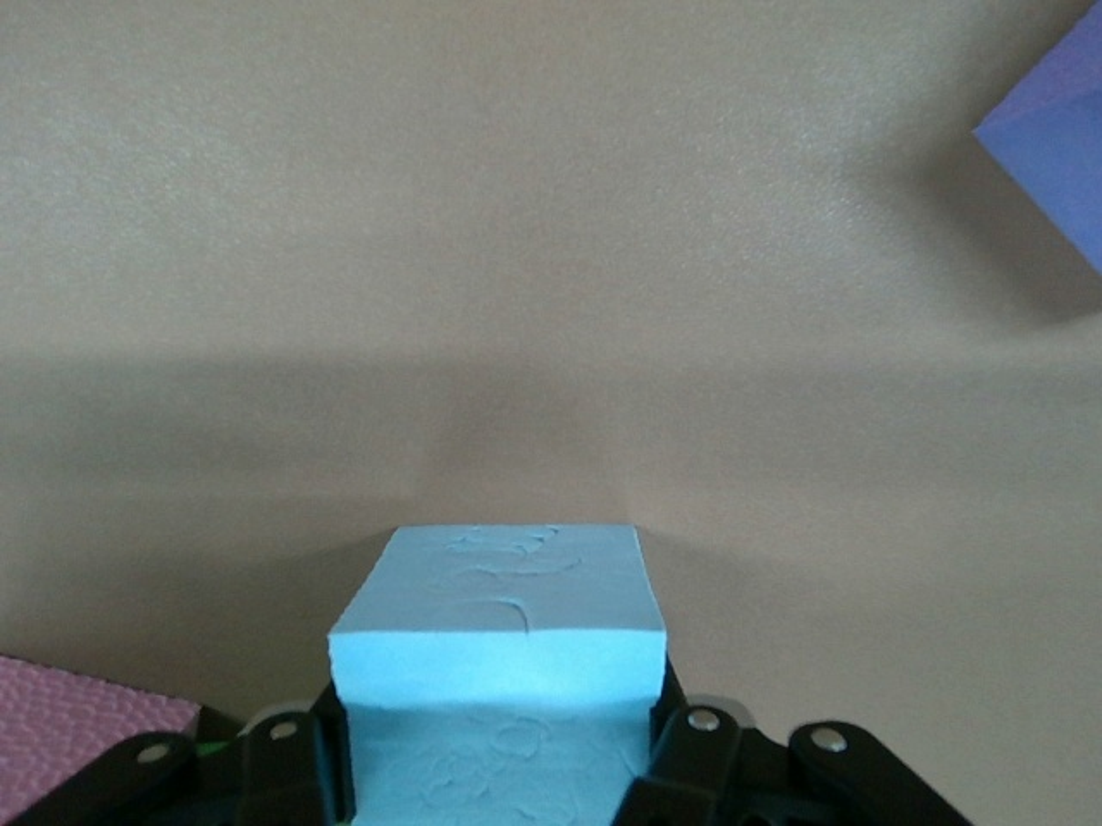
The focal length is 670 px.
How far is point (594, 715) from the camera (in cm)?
11.7
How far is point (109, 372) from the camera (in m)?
0.166
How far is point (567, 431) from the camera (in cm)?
16.8
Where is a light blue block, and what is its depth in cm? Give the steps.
Position in the image: (500, 649)
Opposite edges: (333, 675), (663, 675)
Apparent size = 663 - 333 = 330 px
True size ≈ 5.9 cm
Depth = focal length × true size / apparent size = 670 × 5.9 / 330 = 12.0 cm
